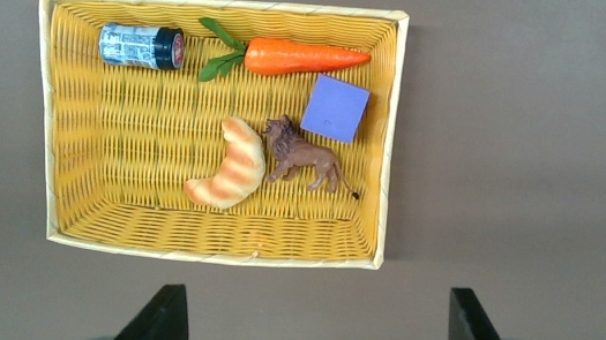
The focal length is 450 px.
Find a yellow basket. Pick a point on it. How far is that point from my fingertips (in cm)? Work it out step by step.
Where the fingertips would meet: pixel (323, 297), depth ≈ 16.4 cm
Yellow basket: pixel (131, 130), depth ≈ 54.9 cm
Forward = object depth - fingertip depth = 54.9 - 16.4 = 38.5 cm
Right of the fingertips ≈ -26.3 cm
Down from the fingertips ≈ -6.6 cm
Distance = sqrt(forward^2 + right^2 + down^2) = sqrt(38.5^2 + (-26.3)^2 + (-6.6)^2) = 47.1 cm
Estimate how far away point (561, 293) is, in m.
0.59
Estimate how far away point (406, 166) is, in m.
0.56
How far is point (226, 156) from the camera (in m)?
0.53
